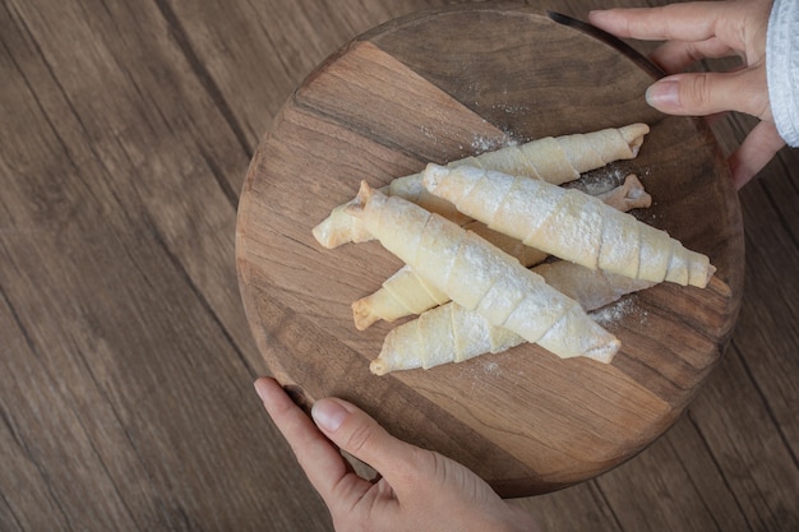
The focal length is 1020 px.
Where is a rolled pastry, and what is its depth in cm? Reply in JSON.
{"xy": [504, 160], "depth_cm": 50.8}
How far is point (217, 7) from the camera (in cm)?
67.4
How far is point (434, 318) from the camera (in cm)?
50.9
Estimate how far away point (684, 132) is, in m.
0.525
